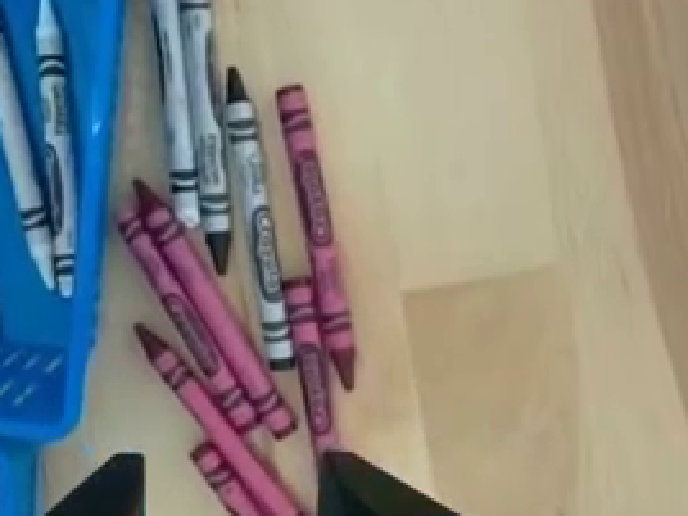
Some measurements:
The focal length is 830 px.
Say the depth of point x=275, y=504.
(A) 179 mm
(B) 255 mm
(B) 255 mm
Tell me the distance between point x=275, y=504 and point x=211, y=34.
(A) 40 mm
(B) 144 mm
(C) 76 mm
(B) 144 mm
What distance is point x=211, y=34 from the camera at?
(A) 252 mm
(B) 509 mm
(A) 252 mm
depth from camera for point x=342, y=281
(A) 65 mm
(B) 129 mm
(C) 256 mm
(C) 256 mm
